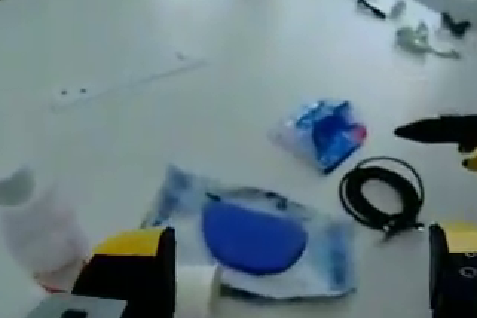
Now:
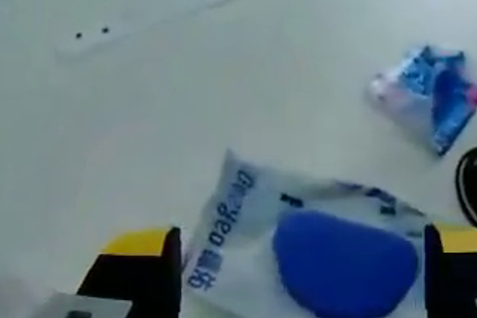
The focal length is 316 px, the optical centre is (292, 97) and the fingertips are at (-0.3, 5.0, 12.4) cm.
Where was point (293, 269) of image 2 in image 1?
[215, 239]
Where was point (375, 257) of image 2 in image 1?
[273, 234]
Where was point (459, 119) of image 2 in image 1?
[345, 149]
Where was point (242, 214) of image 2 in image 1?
[181, 202]
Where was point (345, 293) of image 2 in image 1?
[253, 256]
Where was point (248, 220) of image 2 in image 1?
[184, 207]
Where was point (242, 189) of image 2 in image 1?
[181, 187]
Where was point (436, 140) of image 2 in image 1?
[322, 162]
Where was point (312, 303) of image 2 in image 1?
[230, 261]
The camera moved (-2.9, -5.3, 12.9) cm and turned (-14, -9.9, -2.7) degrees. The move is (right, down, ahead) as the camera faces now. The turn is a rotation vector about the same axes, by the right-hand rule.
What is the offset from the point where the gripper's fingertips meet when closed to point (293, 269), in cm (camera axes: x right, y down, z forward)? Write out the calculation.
Same point in image 1: (215, 239)
Lens distortion: noticeable, but triangulation still works here
With the camera's turn undone = (215, 239) rotated by (14, 9.9, 2.7) degrees = (270, 149)
Parallax in y = 149 - 269 = -120 px
Pixels from centre = 149 - 97 = 52 px
Depth = (focal length * move down - pixels from centre * move ahead) / parallax = (316 * (-5.3) - 52 * 12.9) / (-120) = (-1674.8 - 670.8) / (-120) = -2345.6 / (-120) = 19.5 cm
Right of the camera ≈ 0.1 cm
Down from the camera ≈ 11.9 cm
From the fingertips = (right, down, depth) - fingertips = (0.1, 11.9, 19.5) - (-0.3, 5.0, 12.4) = (0.4, 6.9, 7.1) cm
Between the fingers? no
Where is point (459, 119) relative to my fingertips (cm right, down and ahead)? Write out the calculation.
Same point in image 1: (345, 149)
Lens distortion: too large to triangulate
Depth ≈ 30.9 cm
Right of the camera ≈ 18.2 cm
Down from the camera ≈ 2.4 cm
From the fingertips = (right, down, depth) - fingertips = (18.2, 2.4, 30.9) - (-0.3, 5.0, 12.4) = (18.5, -2.6, 18.5) cm
Between the fingers? no
